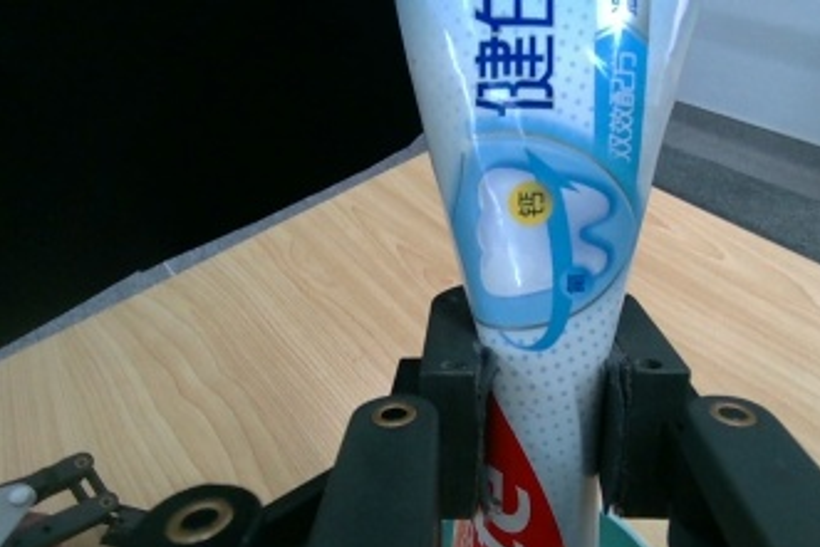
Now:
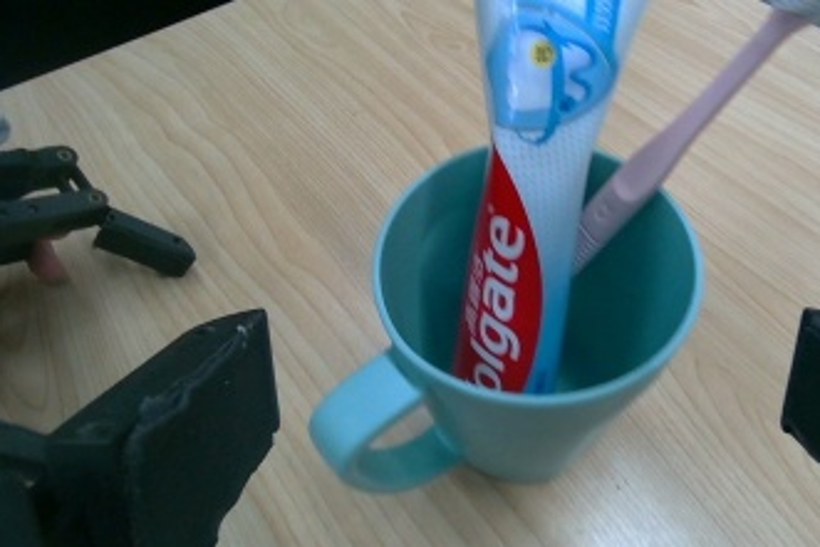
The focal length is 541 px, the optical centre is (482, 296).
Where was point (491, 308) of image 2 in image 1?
out of view
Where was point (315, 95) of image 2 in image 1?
[318, 339]
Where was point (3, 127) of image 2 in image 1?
[29, 499]
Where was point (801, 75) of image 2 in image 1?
[768, 297]
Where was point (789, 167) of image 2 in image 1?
[768, 401]
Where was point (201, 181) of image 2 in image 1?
[209, 442]
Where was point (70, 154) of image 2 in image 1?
[87, 460]
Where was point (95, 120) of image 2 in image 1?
[113, 374]
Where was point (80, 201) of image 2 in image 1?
[92, 510]
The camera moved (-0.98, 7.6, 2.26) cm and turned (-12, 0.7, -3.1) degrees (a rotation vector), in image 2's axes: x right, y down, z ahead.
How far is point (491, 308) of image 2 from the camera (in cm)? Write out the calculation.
In image 1: out of view, so can't triangulate
Estimated depth ~ 15.0 cm
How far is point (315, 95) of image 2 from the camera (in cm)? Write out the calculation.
In image 1: (318, 339)
Lens distortion: small
With the camera's turn undone = (318, 339) rotated by (12, -0.7, 3.1) degrees = (311, 216)
Parallax in y = 216 - 95 = 121 px
Pixels from centre = 216 - 296 = -80 px
Depth = (focal length * move down - pixels from centre * move ahead) / parallax = (541 * 7.6 - (-80) * 2.26) / 121 = (4111.6 - (-180.8)) / 121 = 4292.4 / 121 = 35.5 cm
